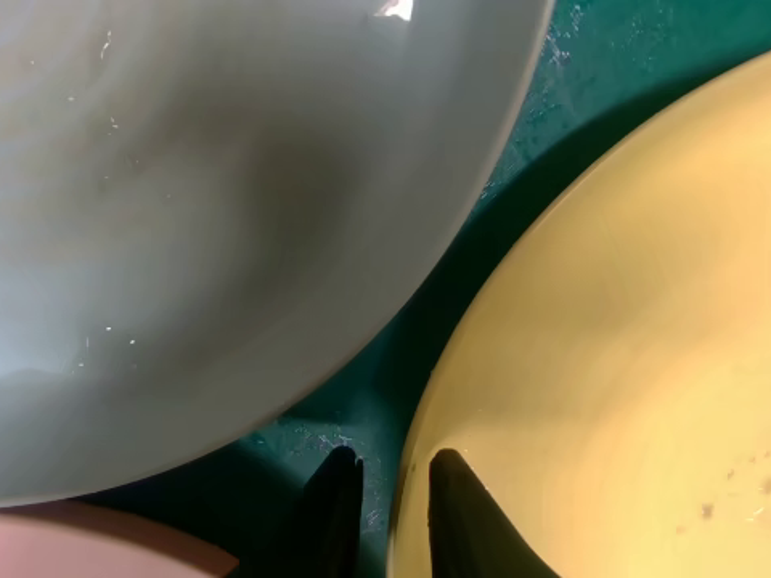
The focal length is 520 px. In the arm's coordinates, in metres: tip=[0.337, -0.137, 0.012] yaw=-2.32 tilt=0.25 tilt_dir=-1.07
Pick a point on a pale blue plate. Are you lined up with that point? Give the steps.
Pale blue plate: at (171, 211)
Where the gripper would land: (386, 436)
Gap right in the image ≈ -0.039 m
Gap up in the image ≈ 0.047 m
Image right, in the arm's axes = (cos(yaw), sin(yaw)) = (cos(-2.32), sin(-2.32)) = (-0.681, -0.732)
Image up, in the arm's axes = (-sin(yaw), cos(yaw)) = (0.732, -0.681)
Move = gap right × image right + gap up × image up = -0.039 × (-0.681, -0.732) + 0.047 × (0.732, -0.681) = (0.061, -0.003) m
New position = tip + move = (0.337, -0.137) + (0.061, -0.003) = (0.398, -0.140) m
Length of the move = √(0.061² + (-0.003)²) = 0.061 m
Lined up (within 0.02 m)? 0.061 ≥ 0.02, so no
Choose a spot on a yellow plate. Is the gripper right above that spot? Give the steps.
Yellow plate: at (683, 323)
Where the gripper would land: (386, 436)
Gap right in the image ≈ 0.061 m
Gap up in the image ≈ 0.024 m
Image right, in the arm's axes = (cos(yaw), sin(yaw)) = (cos(-2.32), sin(-2.32)) = (-0.681, -0.732)
Image up, in the arm's axes = (-sin(yaw), cos(yaw)) = (0.732, -0.681)
Move = gap right × image right + gap up × image up = 0.061 × (-0.681, -0.732) + 0.024 × (0.732, -0.681) = (-0.024, -0.061) m
New position = tip + move = (0.337, -0.137) + (-0.024, -0.061) = (0.313, -0.198) m
Length of the move = √((-0.024)² + (-0.061)²) = 0.066 m
Lined up (within 0.02 m)? 0.066 ≥ 0.02, so no
